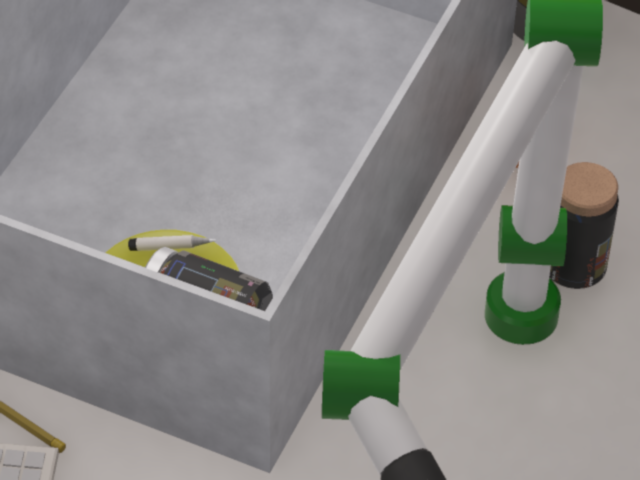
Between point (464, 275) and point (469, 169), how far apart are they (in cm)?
42.2

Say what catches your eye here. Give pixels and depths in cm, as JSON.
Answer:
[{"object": "jar", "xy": [587, 224], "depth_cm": 205.7}]

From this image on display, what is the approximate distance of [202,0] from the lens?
2.38 m

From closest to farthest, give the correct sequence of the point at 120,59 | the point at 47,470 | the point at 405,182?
the point at 47,470, the point at 405,182, the point at 120,59

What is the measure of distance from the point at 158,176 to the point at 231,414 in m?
0.35

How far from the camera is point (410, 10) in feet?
7.77

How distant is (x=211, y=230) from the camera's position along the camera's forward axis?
217.3 centimetres

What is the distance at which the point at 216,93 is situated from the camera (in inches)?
90.27

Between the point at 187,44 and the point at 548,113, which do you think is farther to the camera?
the point at 187,44

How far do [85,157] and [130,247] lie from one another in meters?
0.15

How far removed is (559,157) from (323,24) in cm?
53.1

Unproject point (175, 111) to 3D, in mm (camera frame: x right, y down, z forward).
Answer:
(-147, -131, 2275)

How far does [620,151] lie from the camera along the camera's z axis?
2253 millimetres

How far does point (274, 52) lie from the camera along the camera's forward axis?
2332 millimetres

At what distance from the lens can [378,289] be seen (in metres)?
2.13

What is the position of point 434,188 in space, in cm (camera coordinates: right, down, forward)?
(11.4, -5.1, 221.7)

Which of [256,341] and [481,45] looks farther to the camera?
[481,45]

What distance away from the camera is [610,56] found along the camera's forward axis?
234.0cm
